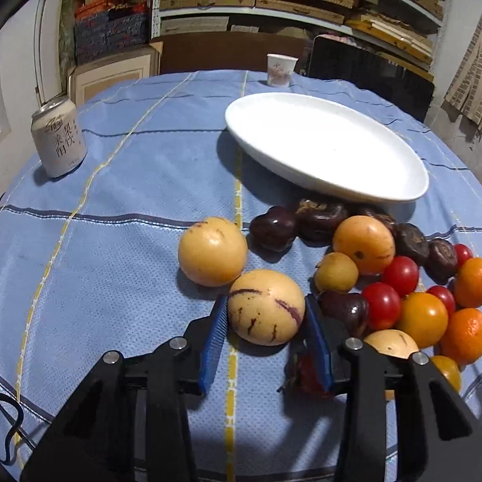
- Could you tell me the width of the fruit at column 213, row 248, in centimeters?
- Around 4.1 centimeters, I'd say.
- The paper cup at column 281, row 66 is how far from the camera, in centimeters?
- About 40.8 centimeters.
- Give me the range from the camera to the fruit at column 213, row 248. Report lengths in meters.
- Roughly 0.117 meters from the viewpoint.
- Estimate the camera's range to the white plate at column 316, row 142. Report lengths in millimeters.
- 264 millimeters.
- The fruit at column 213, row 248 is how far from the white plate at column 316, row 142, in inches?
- Somewhere around 8.6 inches.
